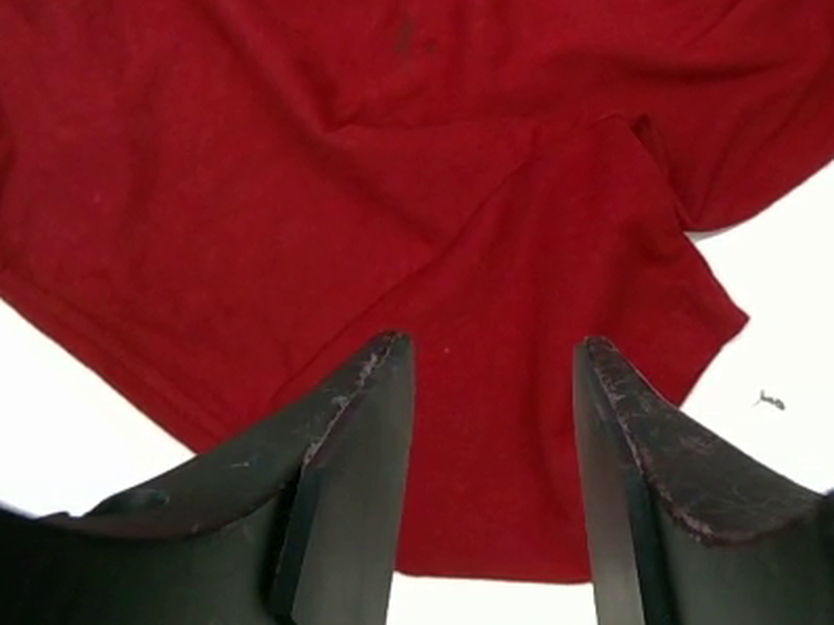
Query: how much further forward from fingertips to the red cloth at (297, 55)
I need it in cm. Reply in plain English.
Result: Roughly 21.1 centimetres.
Query: What lateral offset do the fingertips have to make up to be aligned with the red cloth at (297, 55)? I need it in cm. Reply in plain English.
Result: Around 9.1 centimetres left.
